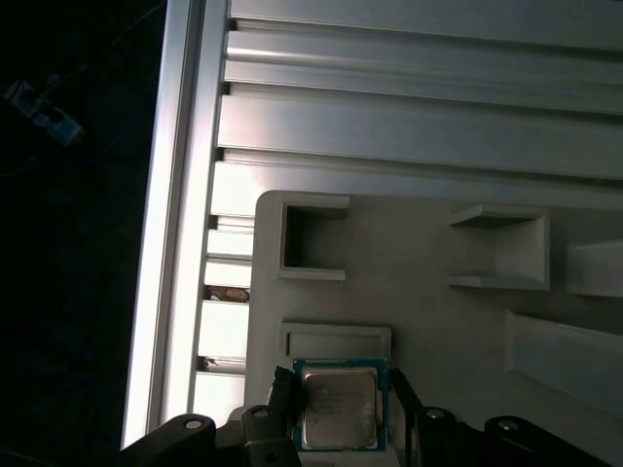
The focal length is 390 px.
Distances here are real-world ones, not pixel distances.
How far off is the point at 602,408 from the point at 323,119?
0.187m

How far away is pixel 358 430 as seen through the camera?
0.490 ft

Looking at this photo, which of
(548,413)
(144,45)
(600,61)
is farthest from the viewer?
(144,45)

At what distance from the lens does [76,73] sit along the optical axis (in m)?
1.080

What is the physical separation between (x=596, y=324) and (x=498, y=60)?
0.162m

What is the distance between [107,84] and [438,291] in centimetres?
117.7

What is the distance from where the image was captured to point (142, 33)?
1.088 m

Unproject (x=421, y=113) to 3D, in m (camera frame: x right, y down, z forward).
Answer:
(0.066, -0.075, 0.226)

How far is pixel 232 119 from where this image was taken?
0.224 meters

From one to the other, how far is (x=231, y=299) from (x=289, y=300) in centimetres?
3.4

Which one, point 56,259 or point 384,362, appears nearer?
point 384,362

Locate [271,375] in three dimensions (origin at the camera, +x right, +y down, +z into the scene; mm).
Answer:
(-21, 72, 207)

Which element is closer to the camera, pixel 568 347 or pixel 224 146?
pixel 568 347

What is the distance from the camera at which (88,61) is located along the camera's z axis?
1083mm

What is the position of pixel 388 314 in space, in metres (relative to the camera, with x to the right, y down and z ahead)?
(0.043, 0.040, 0.210)

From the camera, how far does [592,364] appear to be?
0.486 ft

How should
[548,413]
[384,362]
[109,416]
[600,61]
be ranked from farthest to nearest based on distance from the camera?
[109,416]
[600,61]
[548,413]
[384,362]

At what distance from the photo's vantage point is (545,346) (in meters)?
0.179

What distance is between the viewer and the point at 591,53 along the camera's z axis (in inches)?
9.03

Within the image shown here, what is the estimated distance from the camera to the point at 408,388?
0.141m

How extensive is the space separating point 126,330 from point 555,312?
3.447 feet

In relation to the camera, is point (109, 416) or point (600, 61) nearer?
point (600, 61)

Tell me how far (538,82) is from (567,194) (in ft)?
0.226
